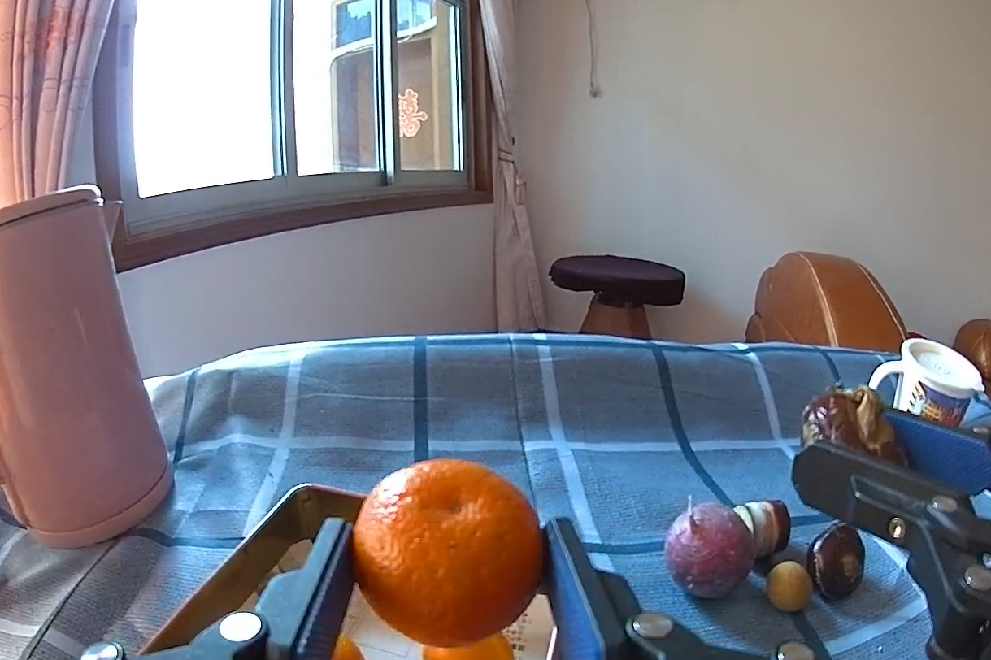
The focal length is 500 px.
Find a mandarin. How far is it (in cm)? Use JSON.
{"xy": [445, 536], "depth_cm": 10.3}
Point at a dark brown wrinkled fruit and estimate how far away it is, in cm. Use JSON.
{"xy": [834, 562], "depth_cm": 20.6}
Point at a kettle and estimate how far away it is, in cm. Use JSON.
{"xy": [80, 440], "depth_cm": 26.0}
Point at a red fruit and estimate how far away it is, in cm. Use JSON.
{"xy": [707, 544], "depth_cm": 21.4}
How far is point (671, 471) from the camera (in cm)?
33.5
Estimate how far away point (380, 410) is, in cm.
38.1
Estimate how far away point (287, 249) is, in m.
1.29
